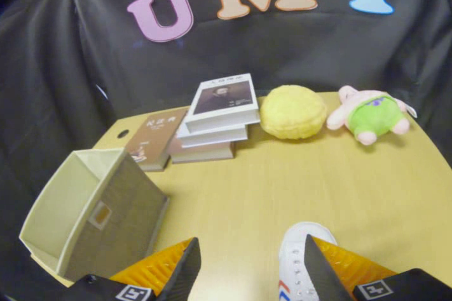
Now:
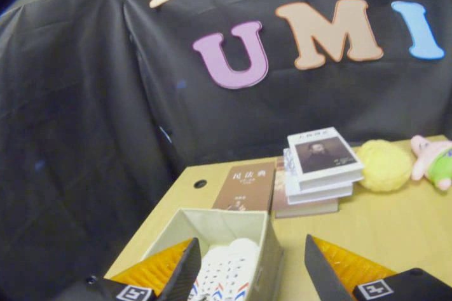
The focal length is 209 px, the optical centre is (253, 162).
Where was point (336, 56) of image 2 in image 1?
[262, 7]
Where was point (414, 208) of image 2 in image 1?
[322, 159]
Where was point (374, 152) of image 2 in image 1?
[281, 95]
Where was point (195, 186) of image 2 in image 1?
[118, 136]
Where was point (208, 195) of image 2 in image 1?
[123, 143]
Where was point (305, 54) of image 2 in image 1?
[228, 5]
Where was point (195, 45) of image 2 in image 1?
[129, 7]
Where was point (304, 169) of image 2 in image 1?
[196, 110]
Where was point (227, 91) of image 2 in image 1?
[157, 45]
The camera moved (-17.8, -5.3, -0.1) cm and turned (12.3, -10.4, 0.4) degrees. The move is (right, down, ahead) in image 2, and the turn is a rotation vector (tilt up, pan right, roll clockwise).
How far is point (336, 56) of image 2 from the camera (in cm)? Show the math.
Match in image 1: (262, 7)
Lens distortion: too large to triangulate
Depth: about 66.4 cm
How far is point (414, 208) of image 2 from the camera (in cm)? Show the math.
Match in image 1: (322, 159)
Lens distortion: too large to triangulate
Depth: about 40.2 cm
